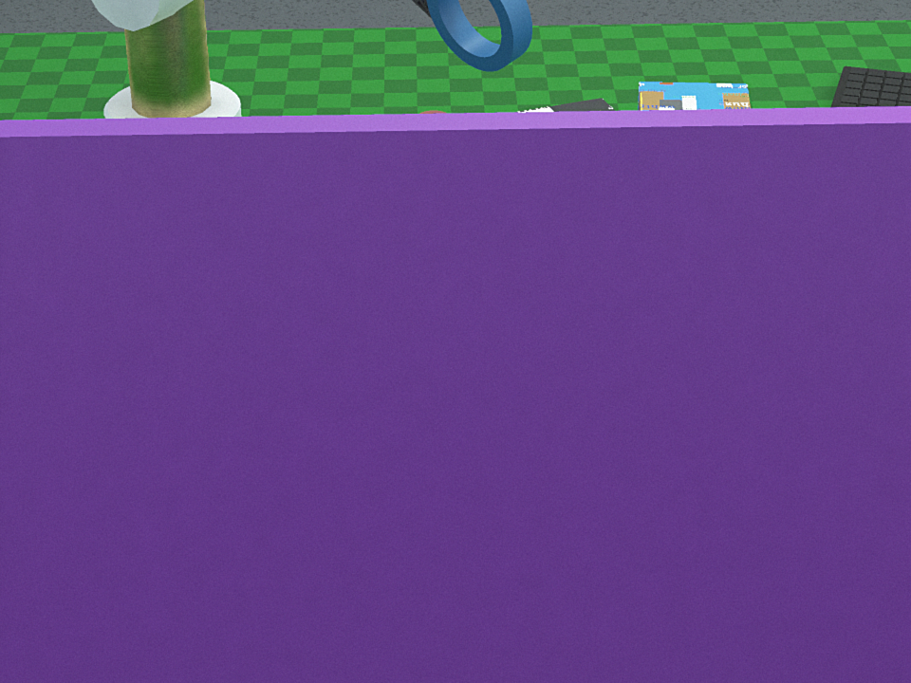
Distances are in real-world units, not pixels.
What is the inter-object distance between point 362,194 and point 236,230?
6.9cm

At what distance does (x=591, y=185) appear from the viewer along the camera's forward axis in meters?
1.031

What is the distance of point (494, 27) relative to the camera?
227.4 centimetres

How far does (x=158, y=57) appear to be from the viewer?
6.403 ft

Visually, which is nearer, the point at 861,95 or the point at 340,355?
the point at 340,355

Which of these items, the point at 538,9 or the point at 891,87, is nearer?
the point at 891,87

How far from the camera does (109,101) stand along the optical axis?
2.025m

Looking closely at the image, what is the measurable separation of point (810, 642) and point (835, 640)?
1.5 cm

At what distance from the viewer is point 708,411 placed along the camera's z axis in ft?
3.625

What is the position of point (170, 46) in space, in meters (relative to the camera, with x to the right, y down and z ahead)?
(-0.277, -0.286, 1.947)

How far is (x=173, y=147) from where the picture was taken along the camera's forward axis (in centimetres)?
101.4

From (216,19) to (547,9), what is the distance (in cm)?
67.6

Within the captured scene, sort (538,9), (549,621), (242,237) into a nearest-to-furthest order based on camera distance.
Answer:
1. (242,237)
2. (549,621)
3. (538,9)

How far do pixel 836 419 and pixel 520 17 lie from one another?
2.264 ft

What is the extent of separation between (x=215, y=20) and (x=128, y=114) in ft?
6.989

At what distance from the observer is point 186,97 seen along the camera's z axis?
1.978m

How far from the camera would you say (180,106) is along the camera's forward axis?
198.2 cm

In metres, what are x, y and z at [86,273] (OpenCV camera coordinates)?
(-0.193, -0.036, 1.051)

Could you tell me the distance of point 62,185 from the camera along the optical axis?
1024 mm

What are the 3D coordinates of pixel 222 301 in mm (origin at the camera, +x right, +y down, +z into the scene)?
(-123, -21, 1061)

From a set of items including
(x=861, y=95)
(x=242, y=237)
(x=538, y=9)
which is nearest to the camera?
(x=242, y=237)

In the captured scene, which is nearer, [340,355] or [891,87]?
[340,355]

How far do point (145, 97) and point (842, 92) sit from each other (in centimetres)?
71.6
